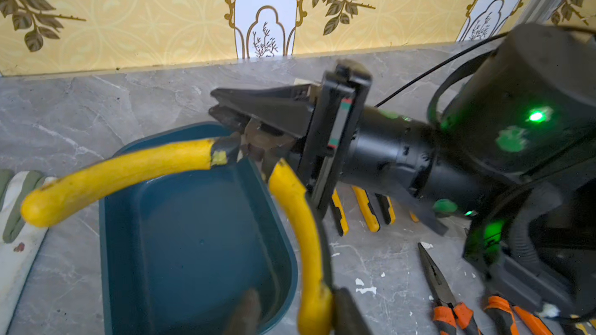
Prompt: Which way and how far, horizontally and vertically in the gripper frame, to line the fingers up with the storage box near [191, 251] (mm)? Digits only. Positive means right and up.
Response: -116, -161

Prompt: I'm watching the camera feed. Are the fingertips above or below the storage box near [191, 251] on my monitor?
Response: below

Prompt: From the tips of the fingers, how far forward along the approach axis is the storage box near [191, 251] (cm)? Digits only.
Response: 17.7

